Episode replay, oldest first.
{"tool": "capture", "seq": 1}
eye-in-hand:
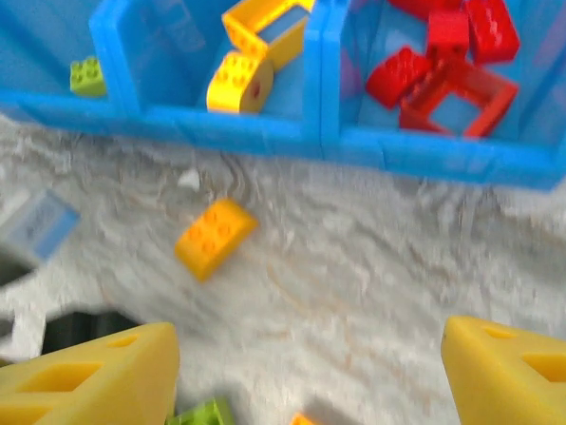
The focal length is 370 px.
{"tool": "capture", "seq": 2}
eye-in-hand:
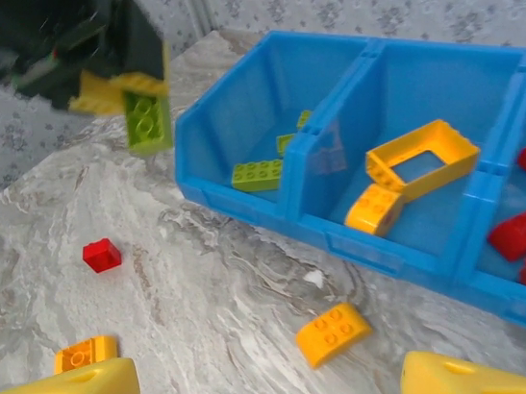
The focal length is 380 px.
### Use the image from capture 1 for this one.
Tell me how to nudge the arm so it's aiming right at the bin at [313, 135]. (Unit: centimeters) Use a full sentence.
In the wrist camera view, aligning the jaws with the bin at [313, 135] takes a move of 0.5 cm right and 0.3 cm up.

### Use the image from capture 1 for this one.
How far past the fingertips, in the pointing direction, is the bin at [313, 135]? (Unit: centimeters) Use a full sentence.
Projected onto the approach axis, the distance from the fingertips to the bin at [313, 135] comes to 17.2 cm.

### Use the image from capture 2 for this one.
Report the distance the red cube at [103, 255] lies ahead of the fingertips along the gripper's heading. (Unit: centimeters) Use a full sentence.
Counting only the direction the gripper points, the red cube at [103, 255] is ahead of the jaw tips by 30.8 cm.

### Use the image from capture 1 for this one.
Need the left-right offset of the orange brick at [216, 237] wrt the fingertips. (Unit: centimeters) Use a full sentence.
The TCP must translate sideways to align with the orange brick at [216, 237], by 6.5 cm left.

